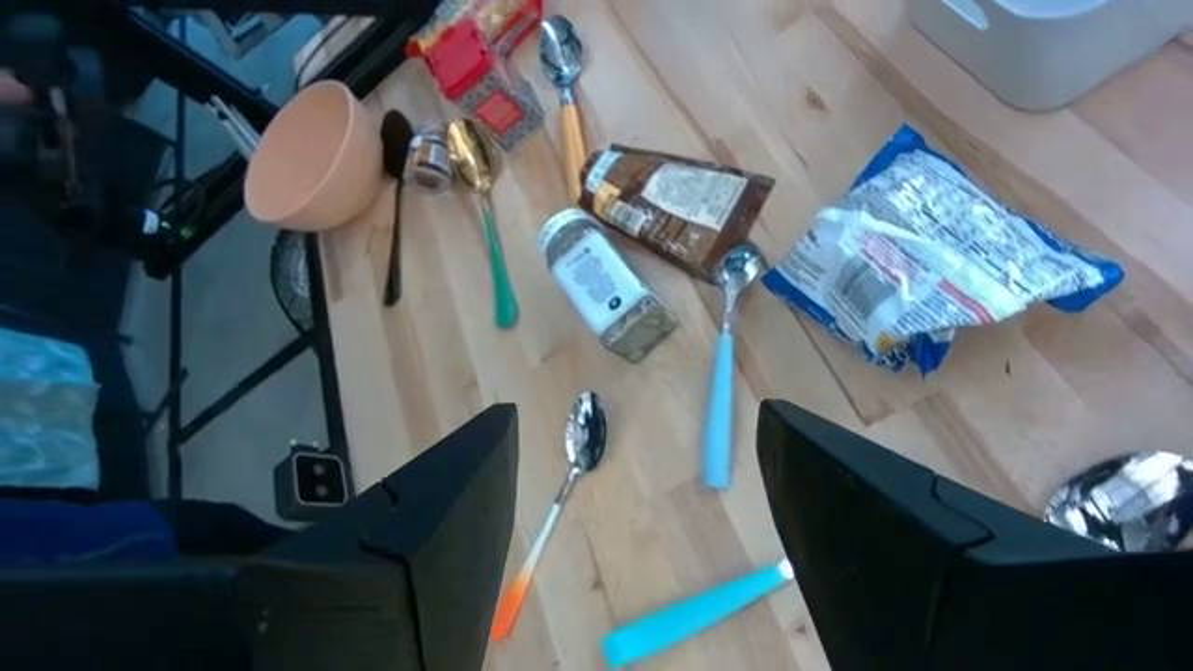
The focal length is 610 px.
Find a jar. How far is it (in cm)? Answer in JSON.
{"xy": [627, 317], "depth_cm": 36.6}
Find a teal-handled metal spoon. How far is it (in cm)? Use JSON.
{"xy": [474, 150], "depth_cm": 51.8}
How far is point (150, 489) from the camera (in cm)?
214.5
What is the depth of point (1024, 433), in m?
0.28
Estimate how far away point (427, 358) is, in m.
0.50
